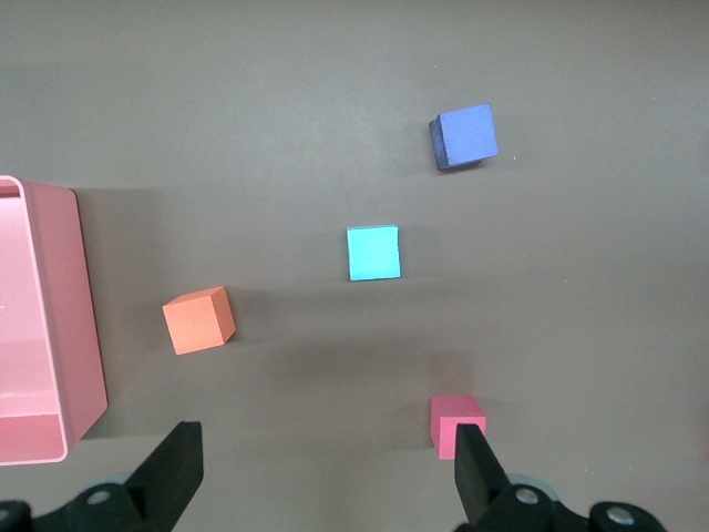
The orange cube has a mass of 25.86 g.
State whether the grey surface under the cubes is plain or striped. plain
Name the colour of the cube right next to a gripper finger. pink
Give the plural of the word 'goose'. geese
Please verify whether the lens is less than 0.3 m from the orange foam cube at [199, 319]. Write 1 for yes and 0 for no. 0
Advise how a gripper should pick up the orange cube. Grip opposite sides gently
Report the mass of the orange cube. 25.86 g
